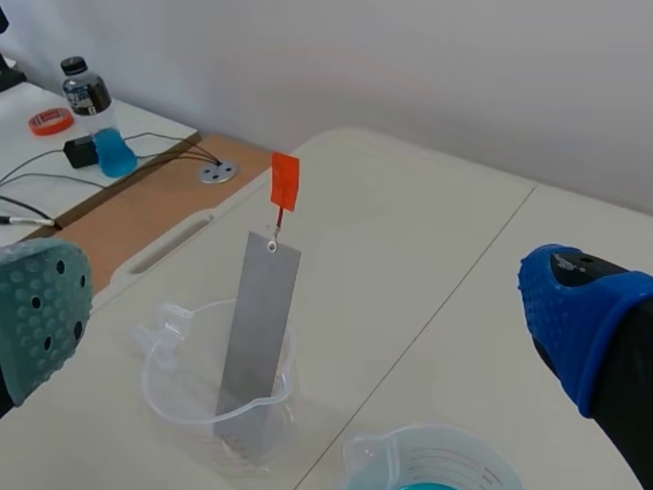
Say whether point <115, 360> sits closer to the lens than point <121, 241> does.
yes

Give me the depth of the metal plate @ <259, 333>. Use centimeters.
It's roughly 34.6 cm from the lens.

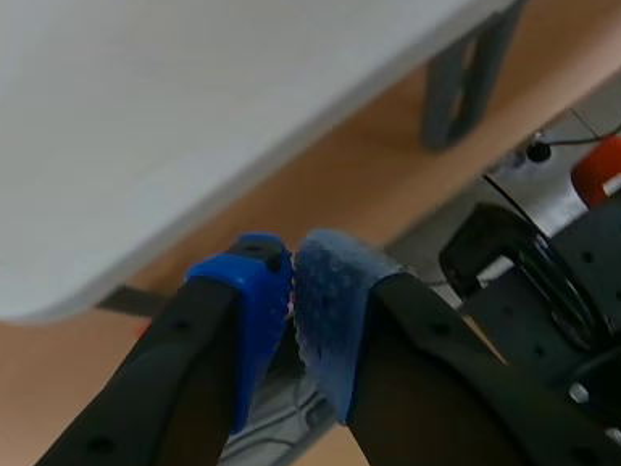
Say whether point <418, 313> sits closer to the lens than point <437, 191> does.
yes

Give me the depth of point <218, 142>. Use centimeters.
It's roughly 25.1 cm from the lens.

